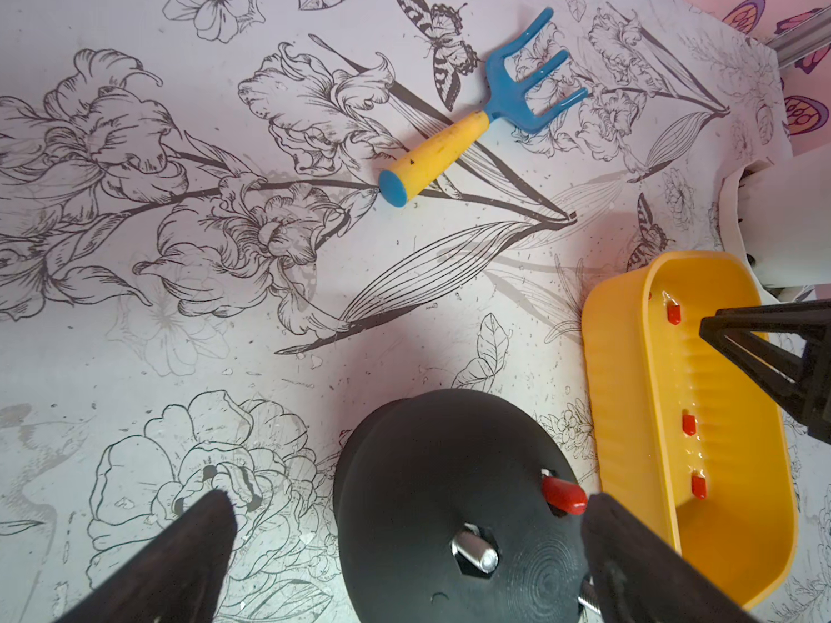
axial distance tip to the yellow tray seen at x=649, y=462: 12.2 cm.
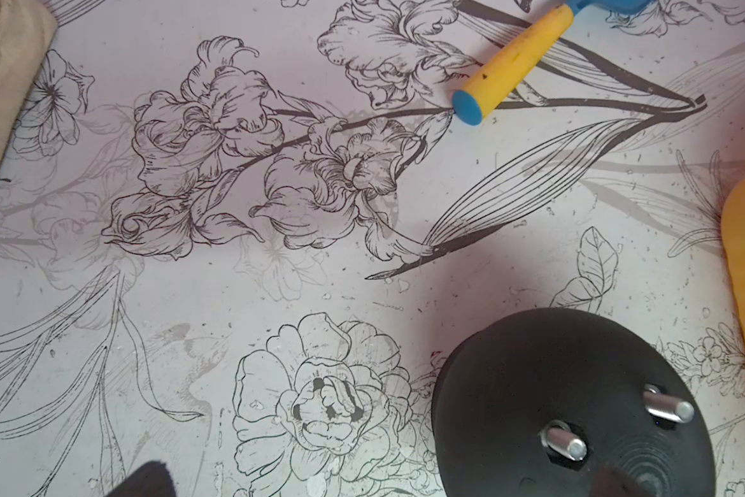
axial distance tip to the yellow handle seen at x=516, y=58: 23.3 cm.
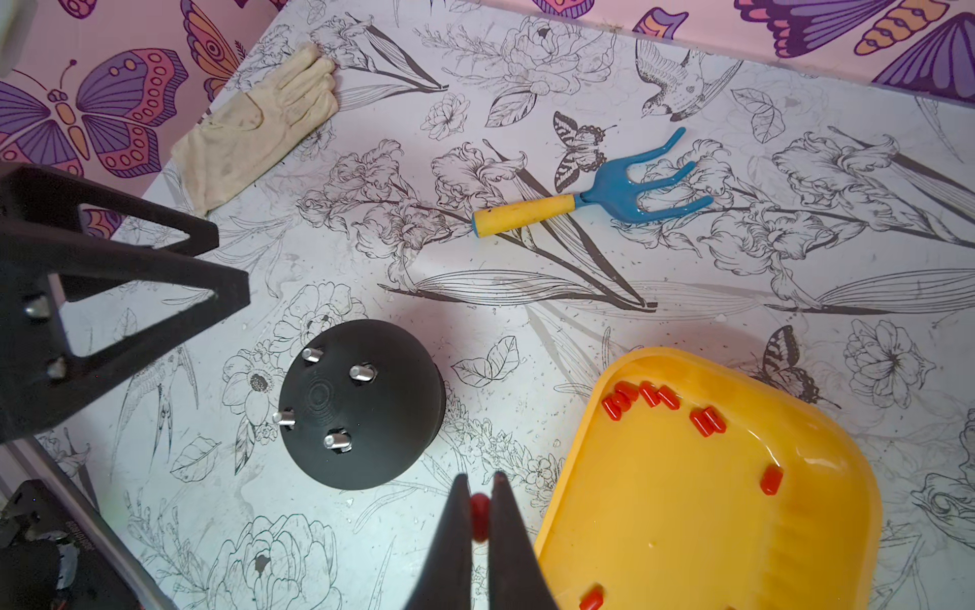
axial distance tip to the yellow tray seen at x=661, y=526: 10.1 cm.
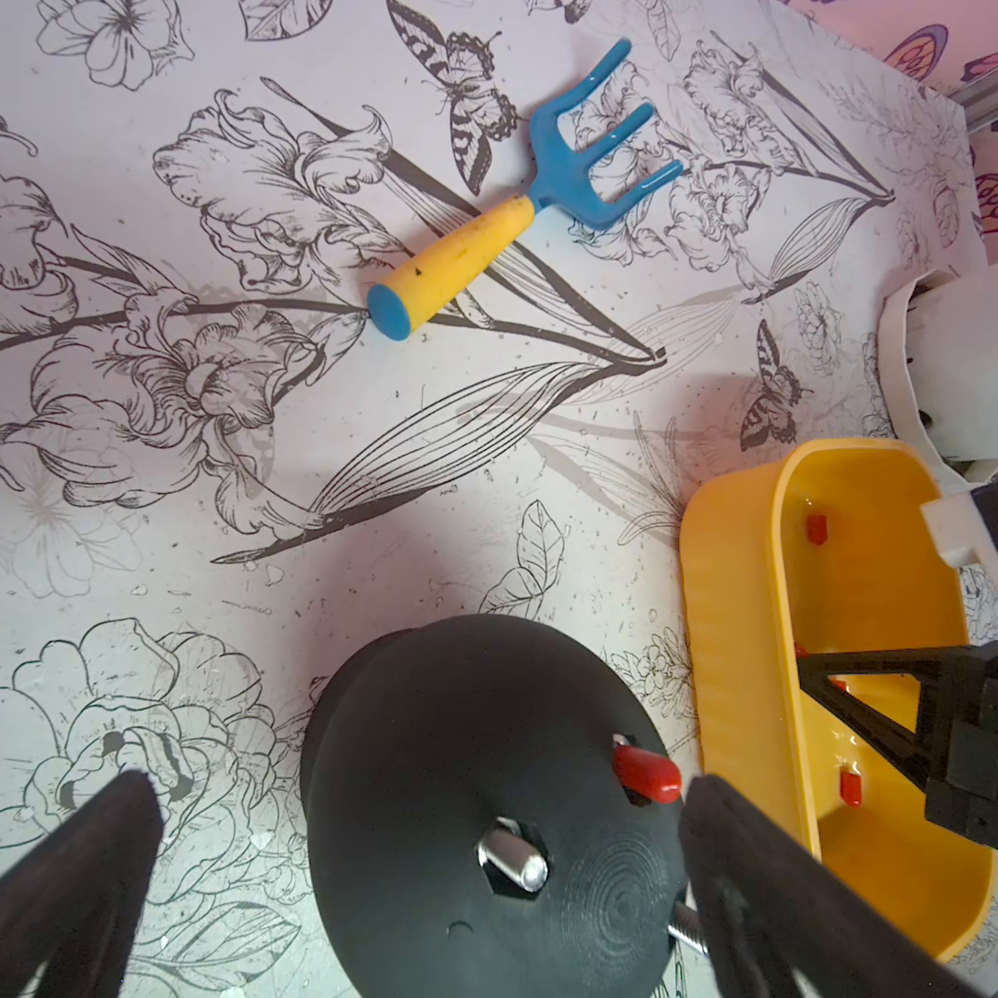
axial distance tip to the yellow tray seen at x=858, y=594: 23.1 cm.
